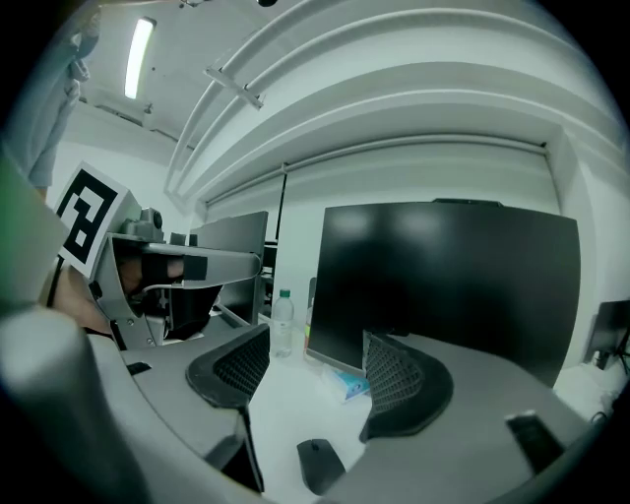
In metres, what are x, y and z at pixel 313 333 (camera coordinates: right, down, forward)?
(-0.006, 0.159, 0.271)

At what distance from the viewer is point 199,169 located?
145.9 cm

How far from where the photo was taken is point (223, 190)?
1441 millimetres

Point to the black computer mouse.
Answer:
(319, 464)

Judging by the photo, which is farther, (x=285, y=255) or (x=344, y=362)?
(x=285, y=255)

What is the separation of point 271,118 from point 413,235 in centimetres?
109.0

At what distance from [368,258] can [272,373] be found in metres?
0.369

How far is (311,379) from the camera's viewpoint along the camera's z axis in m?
0.306

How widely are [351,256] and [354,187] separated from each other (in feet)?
1.992

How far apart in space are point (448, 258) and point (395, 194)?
22.11 inches

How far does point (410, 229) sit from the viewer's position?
206 mm

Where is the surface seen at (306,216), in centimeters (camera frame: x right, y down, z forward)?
(-5.9, -21.7, 87.5)

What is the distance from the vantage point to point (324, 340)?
0.256 metres

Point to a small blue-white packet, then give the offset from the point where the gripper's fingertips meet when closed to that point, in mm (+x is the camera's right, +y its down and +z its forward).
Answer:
(347, 384), offset (70, 213, 131)

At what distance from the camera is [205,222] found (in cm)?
184.6

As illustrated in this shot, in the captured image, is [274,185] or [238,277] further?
[274,185]

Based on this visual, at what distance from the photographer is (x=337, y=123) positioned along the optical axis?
60.1 cm

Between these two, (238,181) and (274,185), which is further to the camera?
(238,181)

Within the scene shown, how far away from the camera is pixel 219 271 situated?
10.4 cm
